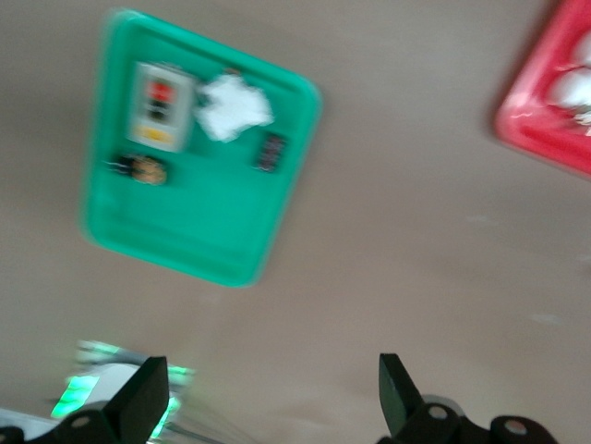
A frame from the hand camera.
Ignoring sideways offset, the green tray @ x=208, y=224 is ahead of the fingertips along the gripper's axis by 0.393 metres.
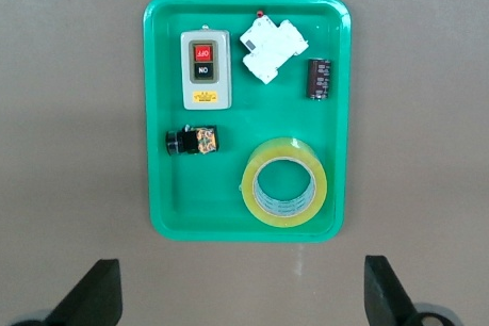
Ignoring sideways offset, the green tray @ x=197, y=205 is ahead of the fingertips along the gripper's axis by 0.415 metres.
